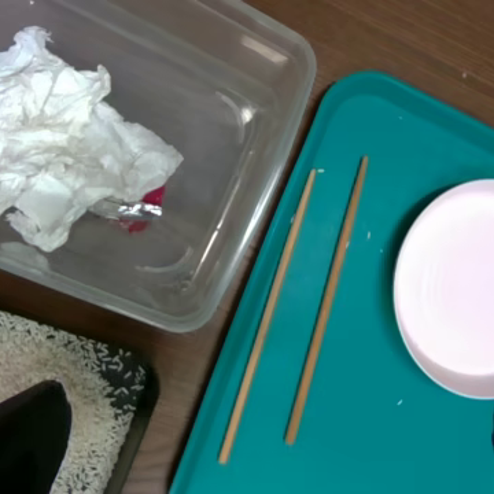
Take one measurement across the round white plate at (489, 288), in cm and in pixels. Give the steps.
Actual span ≈ 18.7 cm
Edge pixels: (488, 180), (488, 397)
Apparent span = 397 - 180 = 217 px
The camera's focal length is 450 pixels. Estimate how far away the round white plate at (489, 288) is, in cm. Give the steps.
Depth = focal length × actual span / apparent span = 450 × 18.7 / 217 = 38.8 cm
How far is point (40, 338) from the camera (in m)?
0.312
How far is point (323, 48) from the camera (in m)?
0.368
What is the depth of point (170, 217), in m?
0.337
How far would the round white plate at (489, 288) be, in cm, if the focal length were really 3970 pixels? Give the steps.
Depth = focal length × actual span / apparent span = 3970 × 18.7 / 217 = 342.1 cm
